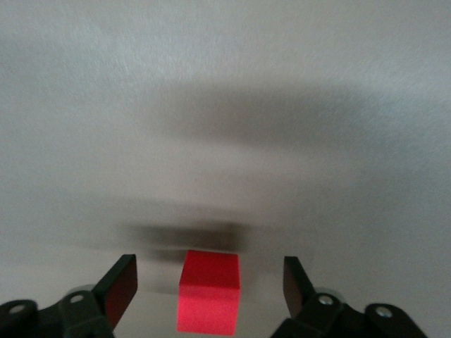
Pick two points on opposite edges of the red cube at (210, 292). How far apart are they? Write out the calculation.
True size ≈ 3.3 cm
Edge pixels: (178, 290), (240, 295)
Size in the image = √((240 − 178)² + (295 − 290)²) = 62 px
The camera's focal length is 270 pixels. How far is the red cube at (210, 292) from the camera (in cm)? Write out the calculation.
Distance from the camera = focal length × true size / size in the image = 270 × 3.3 / 62 = 14.4 cm
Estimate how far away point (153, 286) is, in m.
0.186
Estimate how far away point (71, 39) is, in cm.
14.3
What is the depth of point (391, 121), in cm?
15.0
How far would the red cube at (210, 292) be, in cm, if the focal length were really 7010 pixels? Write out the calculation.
Distance from the camera = focal length × true size / size in the image = 7010 × 3.3 / 62 = 373.1 cm
